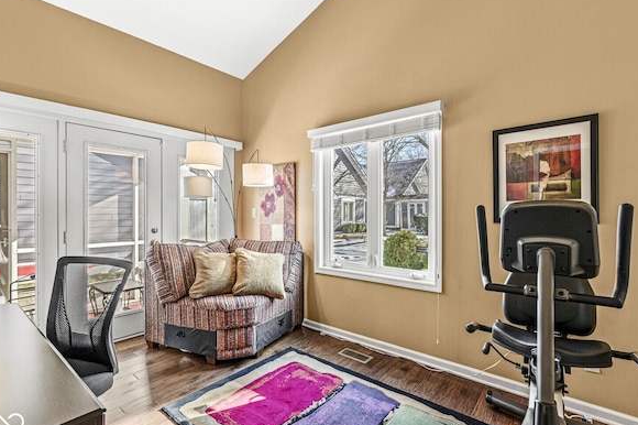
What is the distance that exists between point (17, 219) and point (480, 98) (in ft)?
12.2

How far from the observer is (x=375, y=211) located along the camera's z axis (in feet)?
10.5

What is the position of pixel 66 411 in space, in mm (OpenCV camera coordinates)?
(-649, 511, 860)

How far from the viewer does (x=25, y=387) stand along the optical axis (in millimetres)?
990

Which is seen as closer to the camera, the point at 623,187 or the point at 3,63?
the point at 623,187

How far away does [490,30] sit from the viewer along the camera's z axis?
8.12ft

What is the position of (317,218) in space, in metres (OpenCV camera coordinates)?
(-0.02, 0.07, 3.53)

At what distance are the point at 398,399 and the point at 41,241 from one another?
306 centimetres

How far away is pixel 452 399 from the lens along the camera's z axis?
7.40 feet

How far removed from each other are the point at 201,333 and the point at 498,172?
2592 millimetres

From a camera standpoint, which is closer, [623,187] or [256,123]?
[623,187]

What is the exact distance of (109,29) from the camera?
3.14m

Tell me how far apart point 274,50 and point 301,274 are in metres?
2.58

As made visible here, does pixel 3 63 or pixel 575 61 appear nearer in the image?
pixel 575 61

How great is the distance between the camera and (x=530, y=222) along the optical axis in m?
1.38

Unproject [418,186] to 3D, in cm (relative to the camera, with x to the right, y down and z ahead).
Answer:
(86, -22, 293)

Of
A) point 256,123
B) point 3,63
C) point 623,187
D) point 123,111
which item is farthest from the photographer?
point 256,123

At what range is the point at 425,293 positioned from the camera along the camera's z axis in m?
2.79

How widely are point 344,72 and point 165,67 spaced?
1875mm

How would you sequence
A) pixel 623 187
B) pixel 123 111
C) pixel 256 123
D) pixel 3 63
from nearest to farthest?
pixel 623 187, pixel 3 63, pixel 123 111, pixel 256 123

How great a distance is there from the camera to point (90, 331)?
5.69ft

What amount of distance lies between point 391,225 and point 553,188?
1.28 metres

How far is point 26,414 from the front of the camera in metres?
0.85
